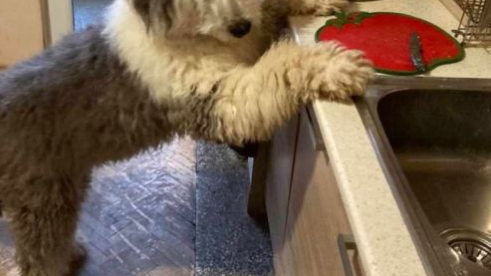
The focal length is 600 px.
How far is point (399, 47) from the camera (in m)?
1.411
